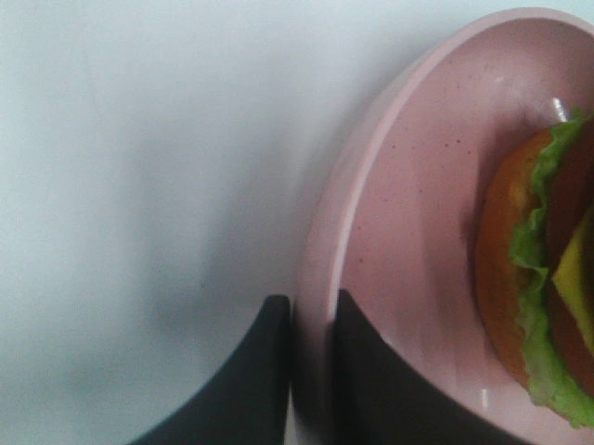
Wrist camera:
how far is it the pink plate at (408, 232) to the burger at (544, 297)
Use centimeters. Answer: 4.6
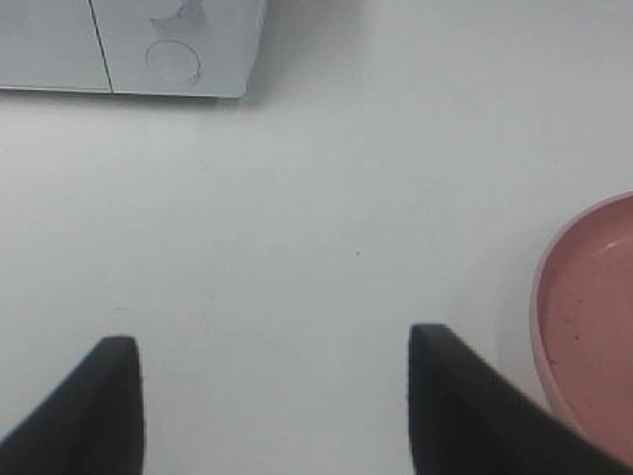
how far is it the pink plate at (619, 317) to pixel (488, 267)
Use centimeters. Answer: 7.1
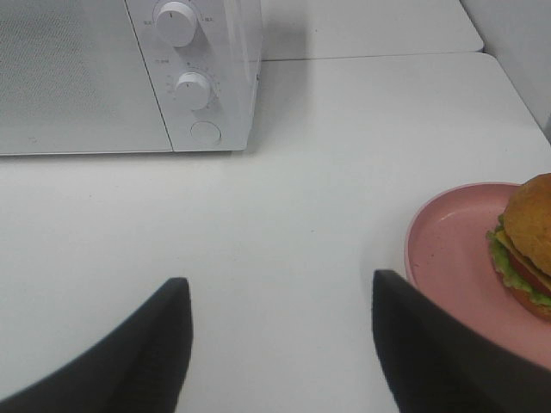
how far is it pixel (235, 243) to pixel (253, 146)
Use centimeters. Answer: 15.7
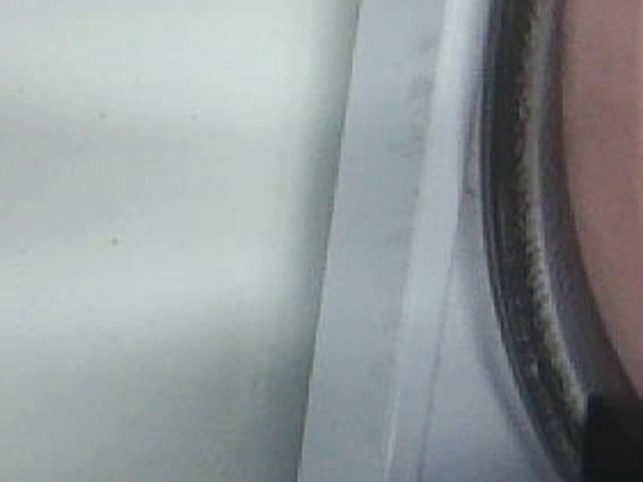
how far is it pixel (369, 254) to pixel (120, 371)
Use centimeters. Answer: 5.8
